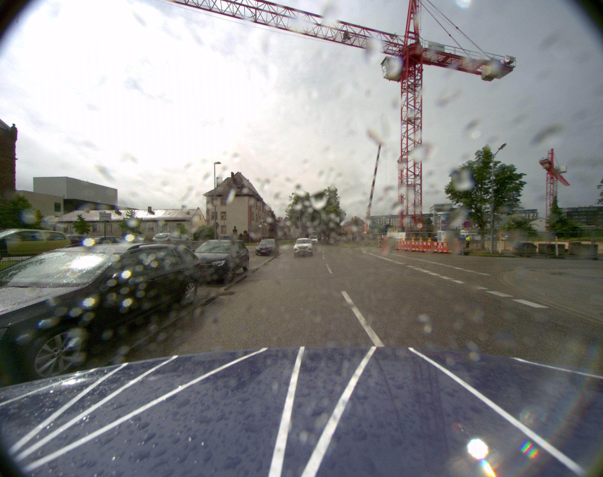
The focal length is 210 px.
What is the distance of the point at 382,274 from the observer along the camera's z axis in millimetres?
8775

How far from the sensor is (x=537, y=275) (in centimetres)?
878

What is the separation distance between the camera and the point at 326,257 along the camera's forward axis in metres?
16.7

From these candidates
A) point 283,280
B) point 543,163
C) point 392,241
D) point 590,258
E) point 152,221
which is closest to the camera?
point 283,280

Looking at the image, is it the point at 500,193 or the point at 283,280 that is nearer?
the point at 283,280

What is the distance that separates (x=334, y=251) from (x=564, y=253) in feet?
70.3

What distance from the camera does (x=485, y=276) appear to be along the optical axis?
8.38 meters

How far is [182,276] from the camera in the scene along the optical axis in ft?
16.0

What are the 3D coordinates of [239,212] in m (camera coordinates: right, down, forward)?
(-15.20, -6.66, 50.58)

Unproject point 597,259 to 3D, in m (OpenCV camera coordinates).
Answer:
(21.86, 1.37, 15.69)

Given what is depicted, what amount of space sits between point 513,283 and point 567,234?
175ft

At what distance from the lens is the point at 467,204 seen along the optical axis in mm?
17783

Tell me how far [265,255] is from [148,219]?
156 feet

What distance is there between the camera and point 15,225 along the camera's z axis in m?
26.4

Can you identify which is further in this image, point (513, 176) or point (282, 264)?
point (513, 176)

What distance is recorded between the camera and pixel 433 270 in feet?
32.0

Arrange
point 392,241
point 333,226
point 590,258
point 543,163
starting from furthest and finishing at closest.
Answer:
point 543,163, point 333,226, point 392,241, point 590,258

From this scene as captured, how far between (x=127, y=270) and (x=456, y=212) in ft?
83.5

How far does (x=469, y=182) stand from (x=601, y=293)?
1510 centimetres

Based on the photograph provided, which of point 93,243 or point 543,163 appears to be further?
point 543,163

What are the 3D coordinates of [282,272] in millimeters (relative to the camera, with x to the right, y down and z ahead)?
(-956, 1545, 10220)

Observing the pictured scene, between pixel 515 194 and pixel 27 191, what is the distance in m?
95.6

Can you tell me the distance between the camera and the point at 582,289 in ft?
20.2
